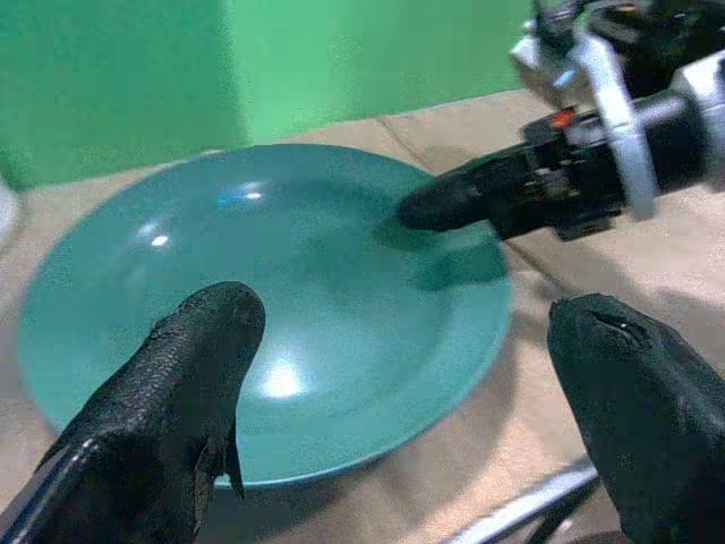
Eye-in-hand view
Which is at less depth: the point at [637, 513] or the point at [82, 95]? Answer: The point at [637, 513], I think.
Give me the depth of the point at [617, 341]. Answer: It's 75 mm away.
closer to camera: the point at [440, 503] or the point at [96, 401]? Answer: the point at [96, 401]
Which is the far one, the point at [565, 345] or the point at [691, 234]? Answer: Farther: the point at [691, 234]
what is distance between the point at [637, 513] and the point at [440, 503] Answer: My estimate is 116 mm.
